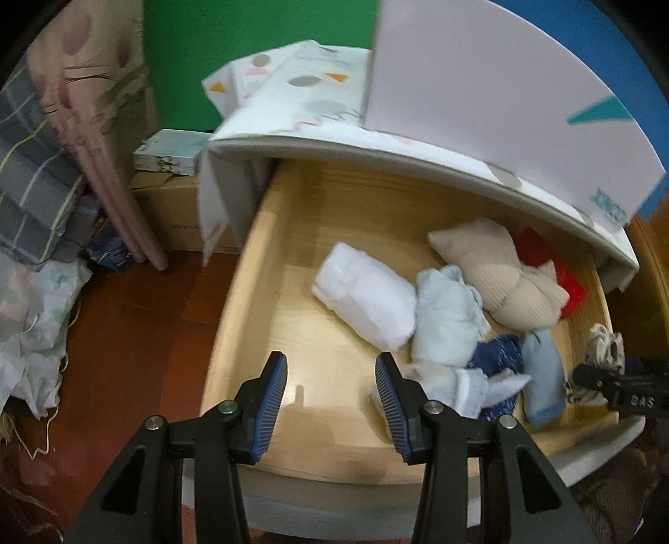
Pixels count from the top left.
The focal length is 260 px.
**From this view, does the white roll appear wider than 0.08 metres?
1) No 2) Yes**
1) No

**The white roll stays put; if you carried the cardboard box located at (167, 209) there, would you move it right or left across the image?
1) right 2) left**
1) right

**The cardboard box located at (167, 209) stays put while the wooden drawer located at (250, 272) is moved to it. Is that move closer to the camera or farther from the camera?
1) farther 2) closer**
1) farther

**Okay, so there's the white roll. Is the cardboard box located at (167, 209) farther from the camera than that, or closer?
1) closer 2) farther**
2) farther

